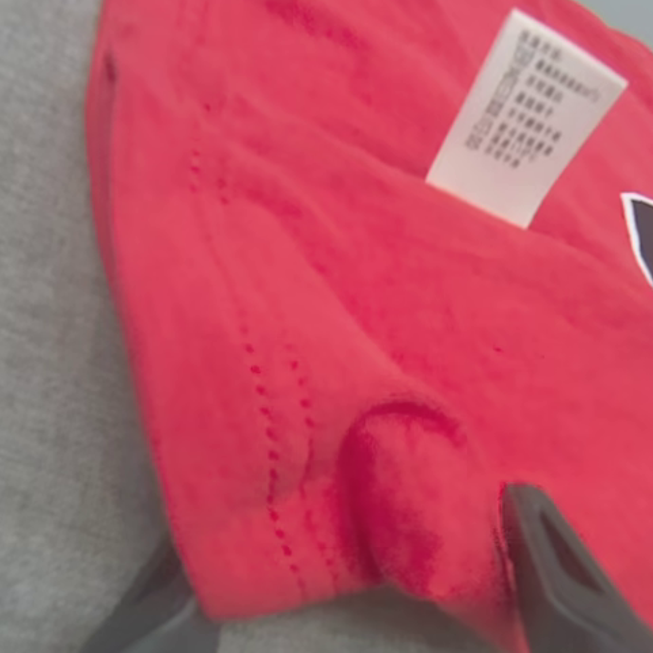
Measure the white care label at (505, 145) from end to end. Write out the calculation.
Real size ≈ 3.0 cm
Endpoints: (470, 201), (571, 44)
Size in the image = √((571 − 470)² + (201 − 44)²) = 187 px
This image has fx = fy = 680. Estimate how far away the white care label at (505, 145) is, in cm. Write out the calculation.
Distance from the camera = focal length × real size ÷ size in the image = 680 × 3.0 ÷ 187 = 10.9 cm
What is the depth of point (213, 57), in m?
0.117
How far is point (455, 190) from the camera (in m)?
0.125
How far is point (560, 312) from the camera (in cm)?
13.3
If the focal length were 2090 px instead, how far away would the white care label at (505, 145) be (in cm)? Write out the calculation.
Distance from the camera = focal length × real size ÷ size in the image = 2090 × 3.0 ÷ 187 = 33.5 cm
